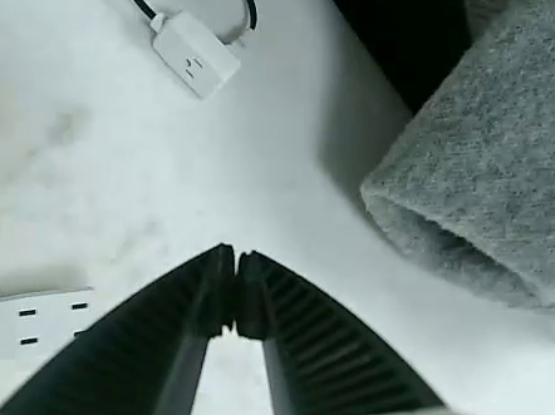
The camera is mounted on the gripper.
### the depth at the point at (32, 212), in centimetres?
approximately 27.7 cm

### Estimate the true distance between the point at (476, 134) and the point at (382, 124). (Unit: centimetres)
approximately 14.0 cm

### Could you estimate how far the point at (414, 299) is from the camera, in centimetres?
approximately 39.8 cm

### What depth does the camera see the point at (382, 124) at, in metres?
approximately 0.433 m

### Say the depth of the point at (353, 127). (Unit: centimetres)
approximately 41.5 cm

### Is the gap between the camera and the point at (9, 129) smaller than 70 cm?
yes

